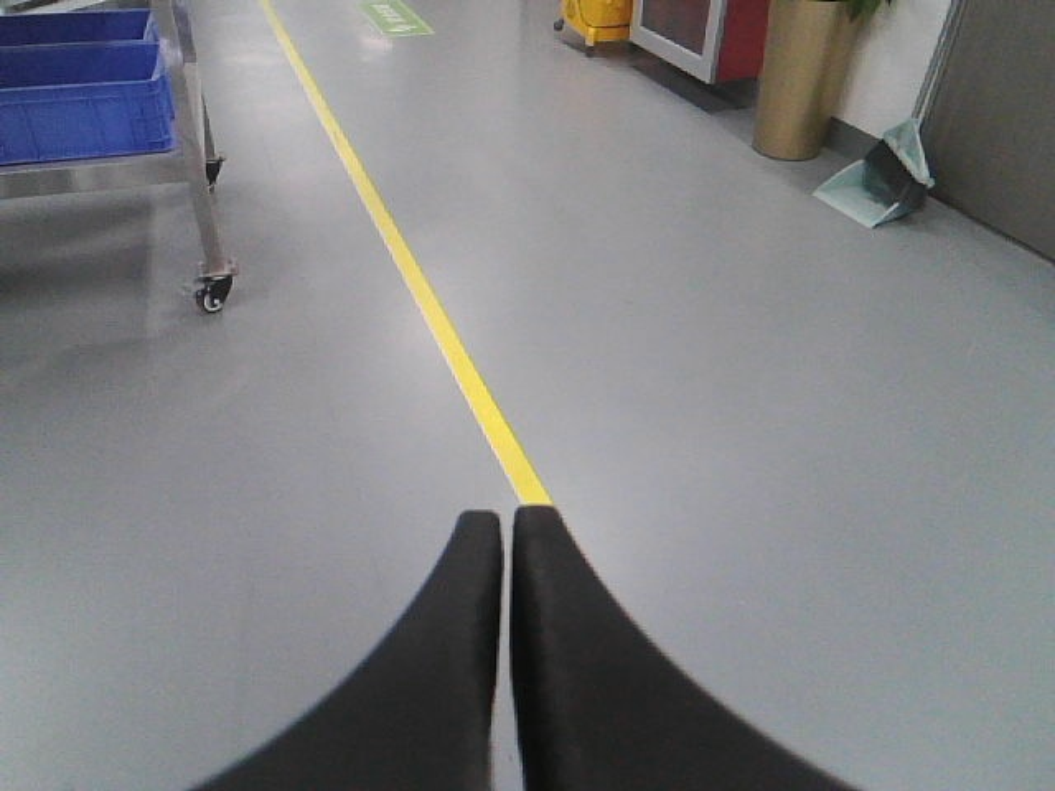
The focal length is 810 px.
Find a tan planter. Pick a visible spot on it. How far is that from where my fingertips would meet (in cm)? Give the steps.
Where the fingertips would meet: pixel (508, 562), depth ≈ 12.0 cm
Tan planter: pixel (811, 33), depth ≈ 258.4 cm
Forward = object depth - fingertip depth = 258.4 - 12.0 = 246.4 cm
Right of the fingertips ≈ 96.3 cm
Down from the fingertips ≈ -106.0 cm
Total distance = sqrt(forward^2 + right^2 + down^2) = sqrt(246.4^2 + 96.3^2 + (-106.0)^2) = 285.0 cm
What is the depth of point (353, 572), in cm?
132.9
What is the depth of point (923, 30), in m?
2.425
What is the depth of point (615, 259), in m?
2.212
